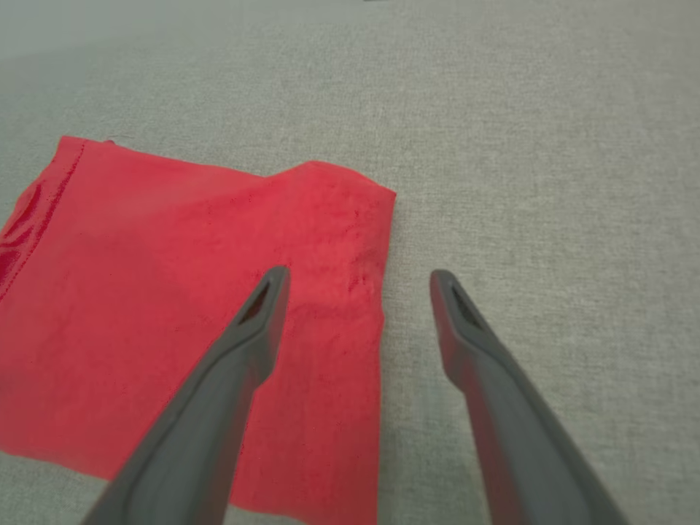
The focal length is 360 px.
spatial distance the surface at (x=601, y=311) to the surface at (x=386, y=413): 103 millimeters
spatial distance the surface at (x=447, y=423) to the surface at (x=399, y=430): 20 millimeters
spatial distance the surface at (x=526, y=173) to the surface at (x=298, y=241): 126 millimeters
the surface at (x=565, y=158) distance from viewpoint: 184 millimeters
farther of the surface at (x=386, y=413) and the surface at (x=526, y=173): the surface at (x=526, y=173)
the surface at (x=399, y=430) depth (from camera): 148 millimeters
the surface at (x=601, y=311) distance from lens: 148 millimeters
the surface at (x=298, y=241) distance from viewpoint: 153 millimeters
